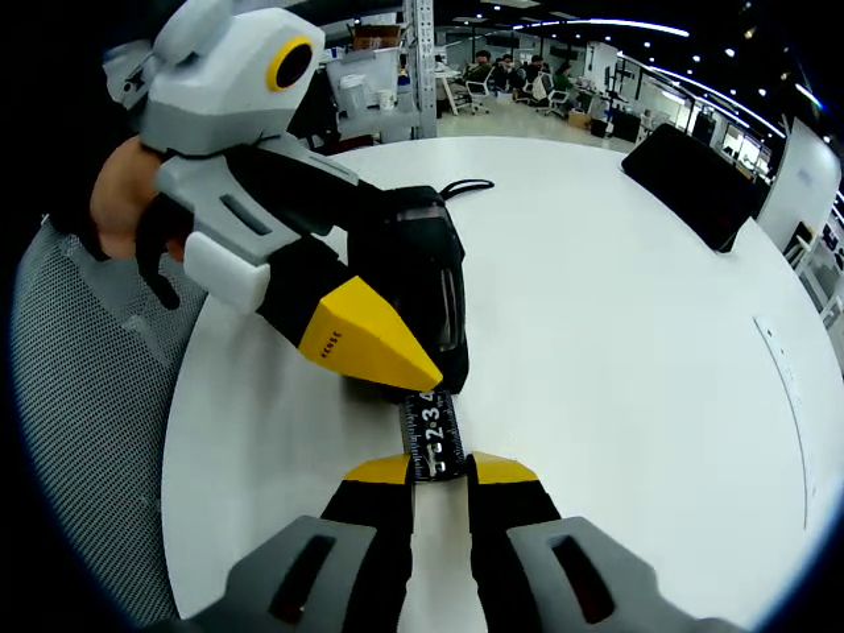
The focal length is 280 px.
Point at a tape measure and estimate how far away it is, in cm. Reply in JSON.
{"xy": [429, 421], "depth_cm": 11.8}
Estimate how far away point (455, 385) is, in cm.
12.9
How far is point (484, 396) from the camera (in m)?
0.14
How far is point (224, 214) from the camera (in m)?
0.07
